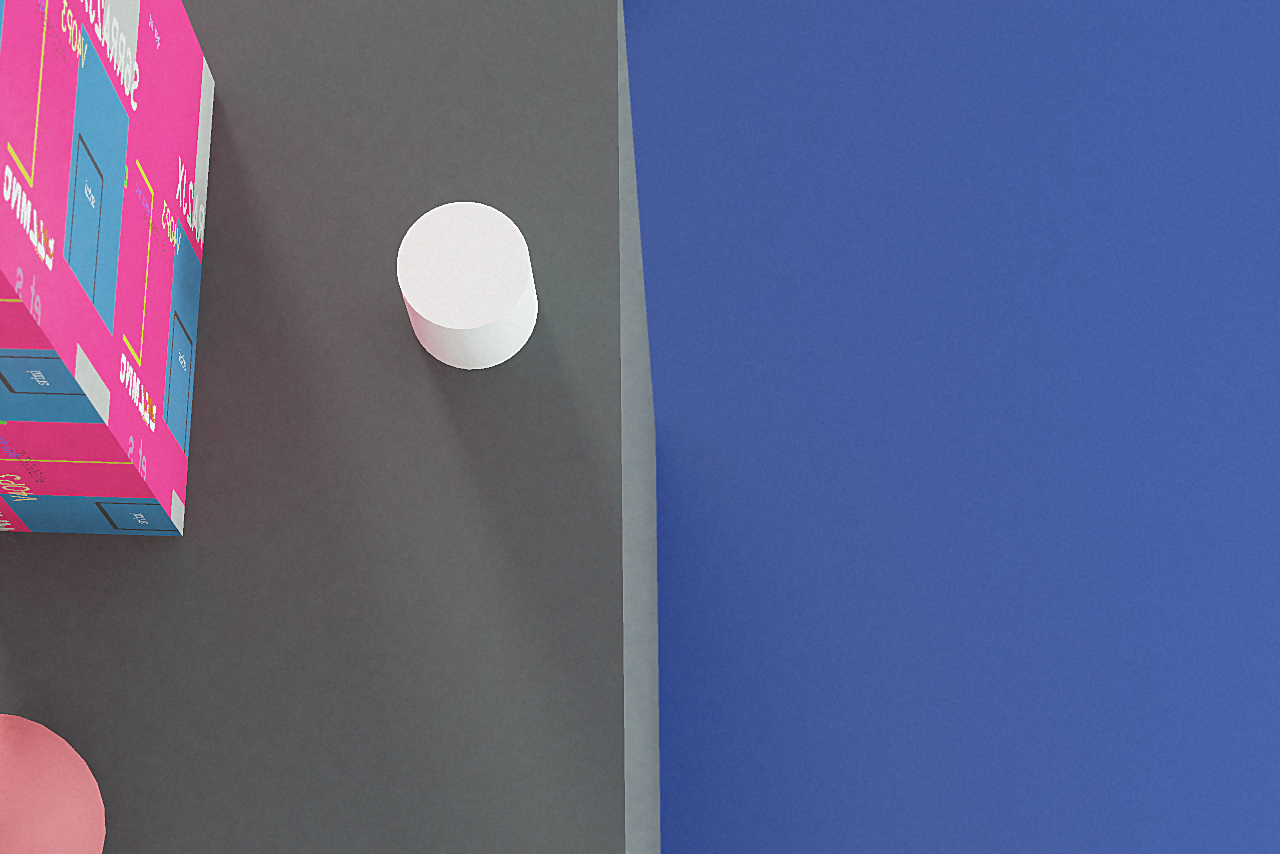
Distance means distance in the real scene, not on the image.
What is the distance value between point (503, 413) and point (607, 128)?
58 millimetres

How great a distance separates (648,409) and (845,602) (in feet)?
0.420

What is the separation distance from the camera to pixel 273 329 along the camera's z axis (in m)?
0.645

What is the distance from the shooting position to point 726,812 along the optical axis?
101.2 centimetres

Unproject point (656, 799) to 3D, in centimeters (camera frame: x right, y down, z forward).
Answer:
(0.5, 10.2, 95.6)

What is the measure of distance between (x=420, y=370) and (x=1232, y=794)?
1.445 feet

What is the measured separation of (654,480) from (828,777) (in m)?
0.100

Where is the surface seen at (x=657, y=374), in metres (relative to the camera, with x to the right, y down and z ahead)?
(0.005, -0.016, 1.046)

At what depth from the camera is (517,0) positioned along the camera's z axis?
660 mm

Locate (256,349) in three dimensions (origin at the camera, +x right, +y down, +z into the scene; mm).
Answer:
(-71, -14, 644)

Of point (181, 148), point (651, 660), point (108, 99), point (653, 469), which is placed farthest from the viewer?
point (653, 469)

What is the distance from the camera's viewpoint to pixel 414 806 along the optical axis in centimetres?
62.2

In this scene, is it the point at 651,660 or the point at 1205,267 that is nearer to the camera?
the point at 651,660

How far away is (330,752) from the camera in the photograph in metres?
0.625

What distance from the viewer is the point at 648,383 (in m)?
0.934

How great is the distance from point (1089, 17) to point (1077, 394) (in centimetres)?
12.0

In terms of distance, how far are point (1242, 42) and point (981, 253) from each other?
0.106m

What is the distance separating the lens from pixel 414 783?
2.045 ft

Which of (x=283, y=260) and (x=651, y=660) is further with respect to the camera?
(x=651, y=660)

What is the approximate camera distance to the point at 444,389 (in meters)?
0.642

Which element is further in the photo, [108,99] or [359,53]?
[359,53]

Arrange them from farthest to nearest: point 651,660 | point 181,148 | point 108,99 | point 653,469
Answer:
point 653,469, point 651,660, point 181,148, point 108,99

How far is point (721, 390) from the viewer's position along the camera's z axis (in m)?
1.044
